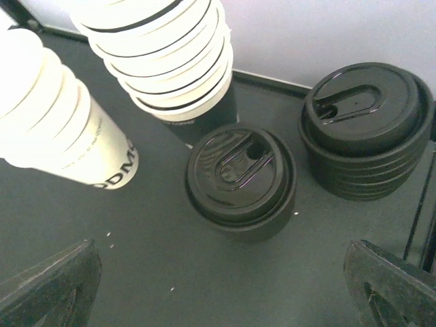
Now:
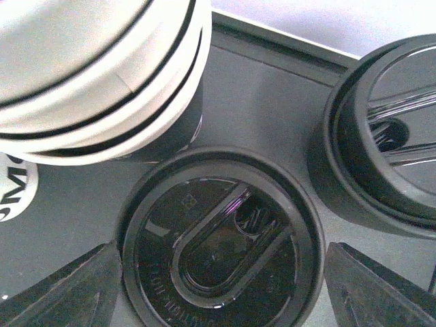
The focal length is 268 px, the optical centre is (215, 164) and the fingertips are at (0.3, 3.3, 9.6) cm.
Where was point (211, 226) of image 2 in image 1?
[233, 154]
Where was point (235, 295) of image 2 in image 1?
[244, 182]
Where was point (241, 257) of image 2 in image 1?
[248, 168]
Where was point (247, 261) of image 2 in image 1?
[251, 170]
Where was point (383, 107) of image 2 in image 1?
[323, 100]
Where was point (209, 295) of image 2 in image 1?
[231, 184]
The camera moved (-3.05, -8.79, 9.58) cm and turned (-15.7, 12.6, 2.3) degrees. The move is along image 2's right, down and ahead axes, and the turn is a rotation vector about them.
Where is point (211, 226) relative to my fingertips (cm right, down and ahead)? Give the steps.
In image 1: (233, 154)
Lens distortion: small
Without the rotation = (233, 154) rotated by (15.7, -12.6, -2.3) degrees = (171, 77)
Parallax in y = 77 − 226 = -149 px
Pixels from centre = 77 − 164 = -87 px
Depth = (focal length × move down − pixels from centre × move ahead) / parallax = (268 × (-8.79) − (-87) × 9.58) / (-149) = (-2355.72 − (-833.46)) / (-149) = -1522.26 / (-149) = 10.2 cm
Right of the camera = (x − centre x) × depth / focal length = (211 − 215) × 10.2 / 268 = -0.2 cm
Down from the camera = (y − centre y) × depth / focal length = (226 − 164) × 10.2 / 268 = 2.4 cm
Offset = (right, down, depth) − fingertips = (-0.2, 2.4, 10.2) − (0.3, 3.3, 9.6) = (-0.5, -0.9, 0.6) cm
Between the fingers? maybe
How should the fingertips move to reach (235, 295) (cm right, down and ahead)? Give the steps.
In image 1: (244, 182)
Lens distortion: small
Without the rotation = (244, 182) rotated by (15.7, -12.6, -2.3) degrees = (184, 107)
Parallax in y = 107 − 295 = -188 px
Pixels from centre = 107 − 164 = -57 px
Depth = (focal length × move down − pixels from centre × move ahead) / parallax = (268 × (-8.79) − (-57) × 9.58) / (-188) = (-2355.72 − (-546.06)) / (-188) = -1809.66 / (-188) = 9.6 cm
Right of the camera = (x − centre x) × depth / focal length = (235 − 215) × 9.6 / 268 = 0.7 cm
Down from the camera = (y − centre y) × depth / focal length = (295 − 164) × 9.6 / 268 = 4.7 cm
Offset = (right, down, depth) − fingertips = (0.7, 4.7, 9.6) − (0.3, 3.3, 9.6) = (0.4, 1.4, 0.0) cm
Between the fingers? maybe
